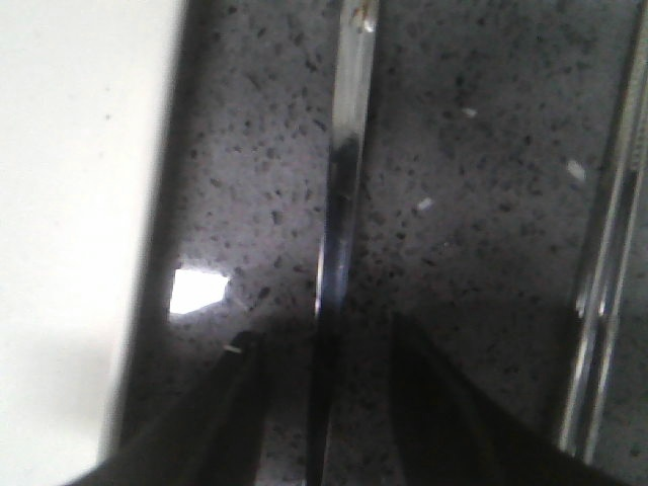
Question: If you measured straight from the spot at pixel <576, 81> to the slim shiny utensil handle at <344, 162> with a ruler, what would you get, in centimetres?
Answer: 5.8

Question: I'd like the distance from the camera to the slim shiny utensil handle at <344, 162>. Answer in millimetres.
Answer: 120

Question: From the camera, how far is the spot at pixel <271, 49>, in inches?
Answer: 4.7

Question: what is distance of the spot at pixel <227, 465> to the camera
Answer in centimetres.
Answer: 6.7

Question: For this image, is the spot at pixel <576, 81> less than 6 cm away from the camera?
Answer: no

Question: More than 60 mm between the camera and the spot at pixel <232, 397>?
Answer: yes

